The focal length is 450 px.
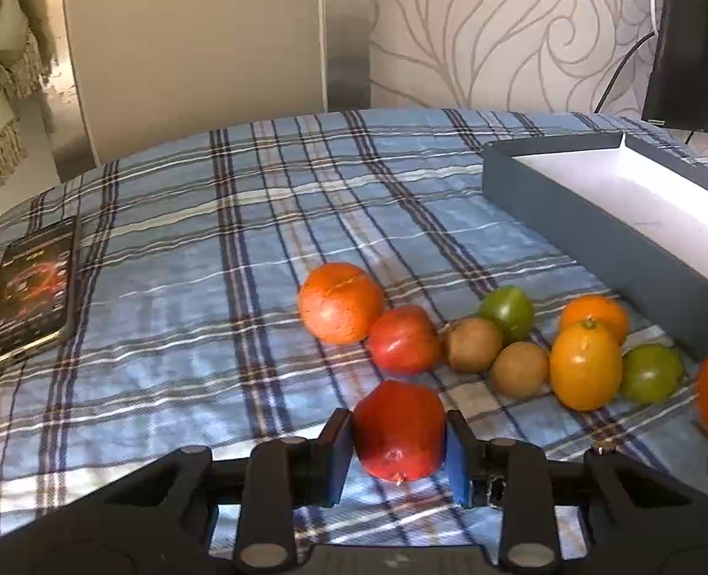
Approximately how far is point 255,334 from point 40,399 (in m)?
0.122

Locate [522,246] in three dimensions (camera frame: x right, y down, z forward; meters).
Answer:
(0.104, -0.027, 0.267)

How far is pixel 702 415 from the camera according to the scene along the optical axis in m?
0.102

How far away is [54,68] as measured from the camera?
374 millimetres

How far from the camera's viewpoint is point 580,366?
15.6cm

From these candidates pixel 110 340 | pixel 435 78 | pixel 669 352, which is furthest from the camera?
pixel 435 78

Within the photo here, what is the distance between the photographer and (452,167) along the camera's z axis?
36.5 centimetres

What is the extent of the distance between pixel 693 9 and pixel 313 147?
63.9cm

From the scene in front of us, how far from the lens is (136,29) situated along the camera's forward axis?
1.282 ft

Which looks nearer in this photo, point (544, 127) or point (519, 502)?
point (519, 502)

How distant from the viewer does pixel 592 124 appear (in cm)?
46.6

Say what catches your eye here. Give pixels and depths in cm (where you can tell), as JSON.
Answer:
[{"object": "yellow citrus", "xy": [586, 369], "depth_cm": 15.5}, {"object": "phone", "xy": [31, 293], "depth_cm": 24.6}, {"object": "red pomegranate", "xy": [398, 438], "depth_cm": 13.3}, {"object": "small orange", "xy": [594, 313]}, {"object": "grey box", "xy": [630, 237], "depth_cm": 20.1}]

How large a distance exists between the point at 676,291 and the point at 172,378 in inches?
9.68

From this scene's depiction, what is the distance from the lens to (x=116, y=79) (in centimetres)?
41.7

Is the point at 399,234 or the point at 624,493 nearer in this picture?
the point at 624,493

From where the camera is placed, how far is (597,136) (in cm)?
34.2

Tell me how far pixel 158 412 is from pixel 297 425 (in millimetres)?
64

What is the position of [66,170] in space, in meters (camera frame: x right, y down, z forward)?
(-0.344, -0.142, 0.445)
